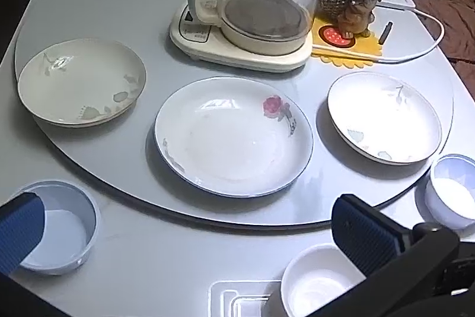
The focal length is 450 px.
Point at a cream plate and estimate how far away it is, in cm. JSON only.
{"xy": [82, 81], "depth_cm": 68.2}
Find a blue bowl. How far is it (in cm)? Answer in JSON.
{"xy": [63, 235], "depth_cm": 50.8}
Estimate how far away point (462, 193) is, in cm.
56.1
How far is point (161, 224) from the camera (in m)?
0.527
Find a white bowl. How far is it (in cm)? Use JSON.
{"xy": [318, 283], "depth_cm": 47.0}
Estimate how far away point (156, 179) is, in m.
0.555
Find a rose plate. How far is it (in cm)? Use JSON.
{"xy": [233, 136], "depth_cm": 58.4}
